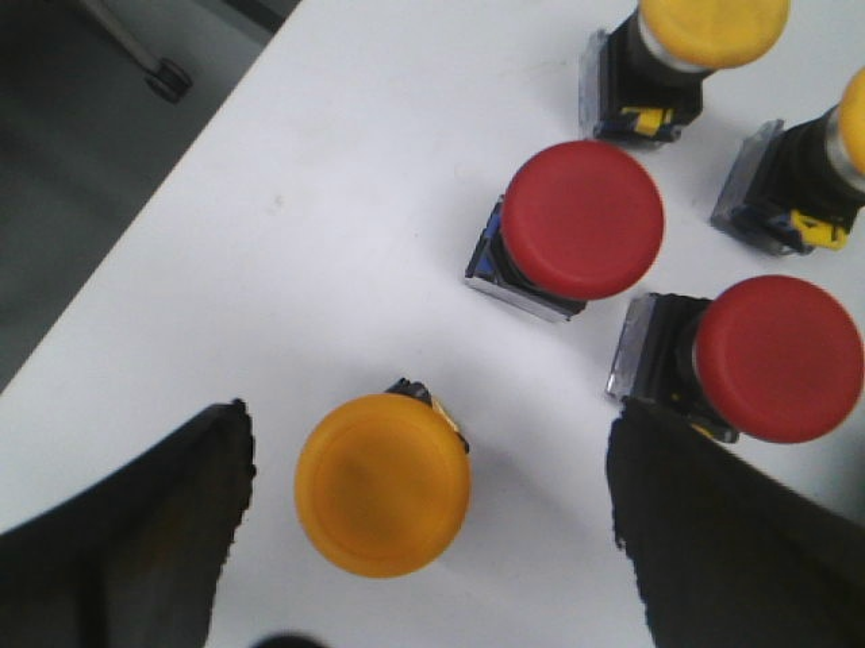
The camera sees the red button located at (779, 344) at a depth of 151 millimetres.
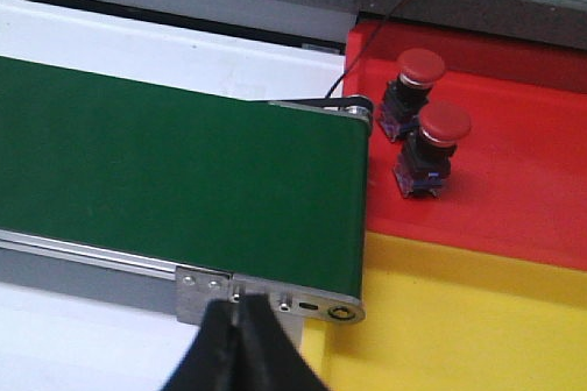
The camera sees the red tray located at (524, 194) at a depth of 479 millimetres.
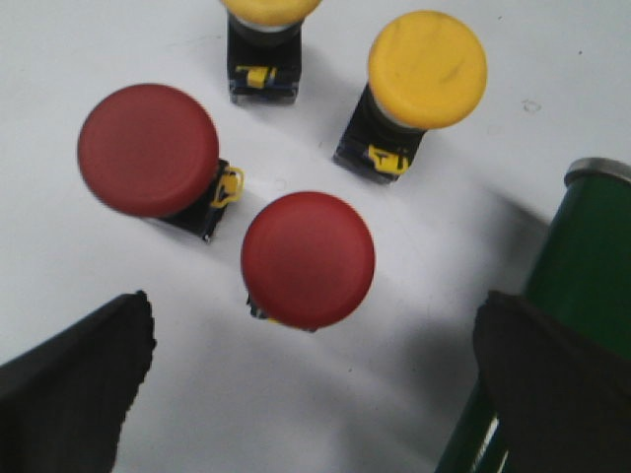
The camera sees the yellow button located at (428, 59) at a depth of 150 millimetres.
